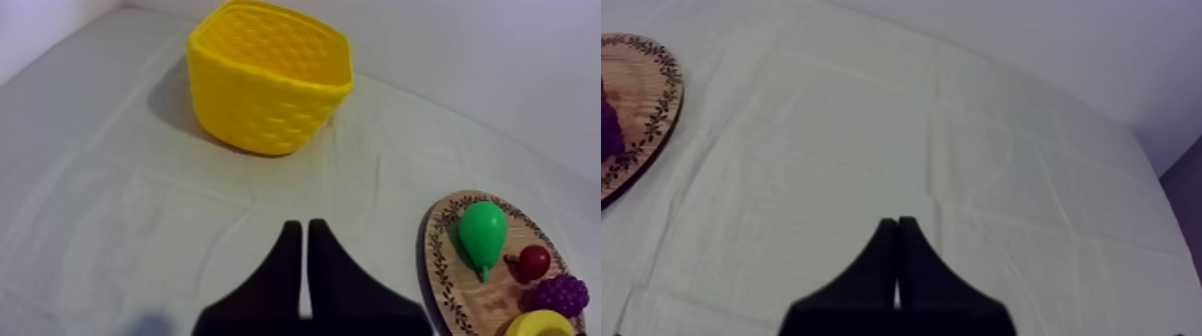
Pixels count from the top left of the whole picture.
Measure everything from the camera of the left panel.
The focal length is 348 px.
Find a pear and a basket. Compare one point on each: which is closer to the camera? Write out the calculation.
Pear: at (483, 234), depth ≈ 37.8 cm
Basket: at (268, 80), depth ≈ 33.7 cm
Depths: 33.7 < 37.8
Closer to the camera: basket
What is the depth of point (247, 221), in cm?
35.3
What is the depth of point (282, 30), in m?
0.513
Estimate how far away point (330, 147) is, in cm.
48.7
